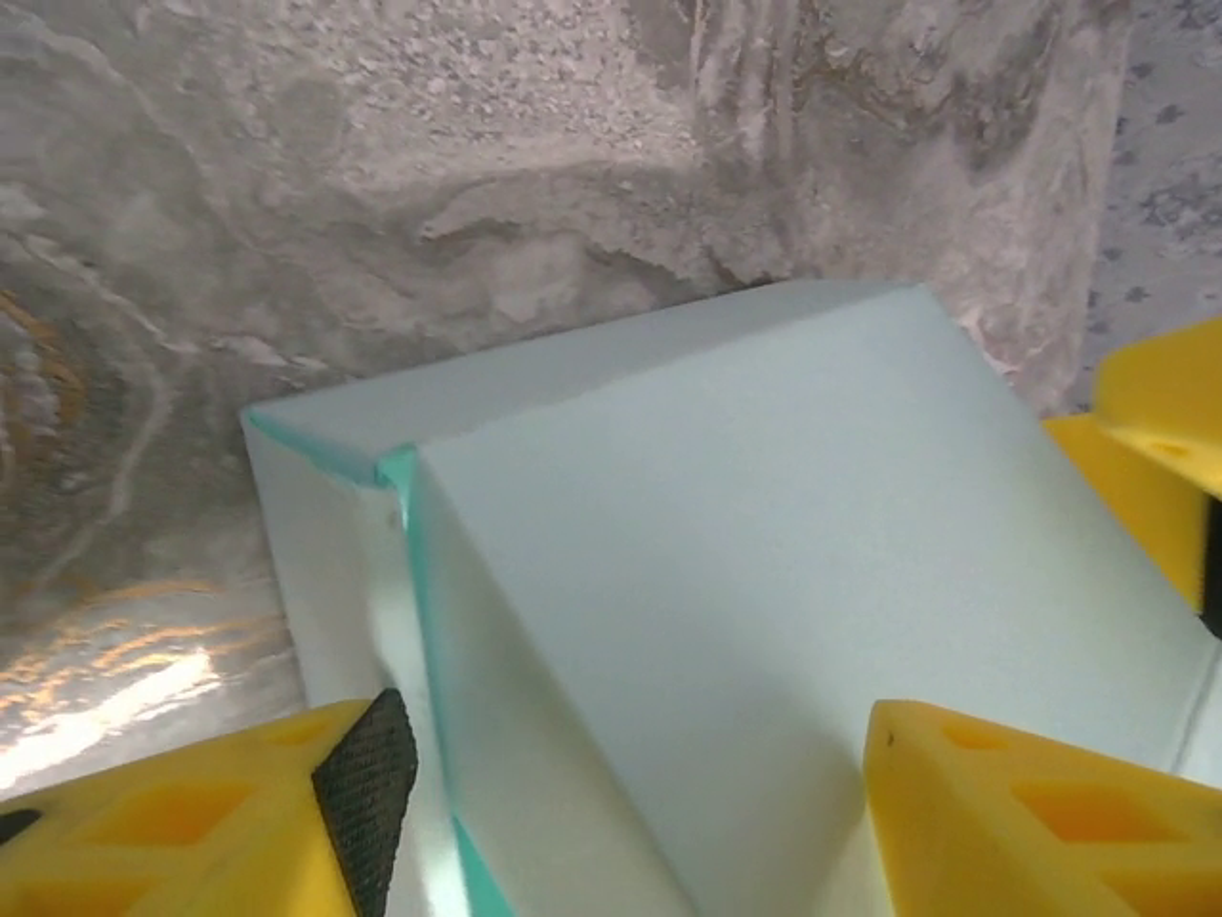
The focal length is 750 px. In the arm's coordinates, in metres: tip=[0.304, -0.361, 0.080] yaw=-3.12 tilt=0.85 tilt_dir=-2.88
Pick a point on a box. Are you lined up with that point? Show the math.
Box: pixel (764, 574)
Going straight down, the gripper lands at: (630, 741)
Gap right in the picture ~ 0.024 m
Gap up in the picture ~ 0.015 m
Picture right, in the arm's axes = (cos(yaw), sin(yaw)) = (cos(-3.12), sin(-3.12)) = (-1.000, -0.022)
Picture up, in the arm's axes = (-sin(yaw), cos(yaw)) = (0.022, -1.000)
Move = gap right * picture right + gap up * picture up = 0.024 * (-1.000, -0.022) + 0.015 * (0.022, -1.000) = (-0.024, -0.016) m
Target = tip + move = (0.304, -0.361) + (-0.024, -0.016) = (0.280, -0.377) m
Length of the move = sqrt((-0.024)**2 + (-0.016)**2) = 0.029 m
Lined up (within 0.02 m)? 0.029 >= 0.02, so no
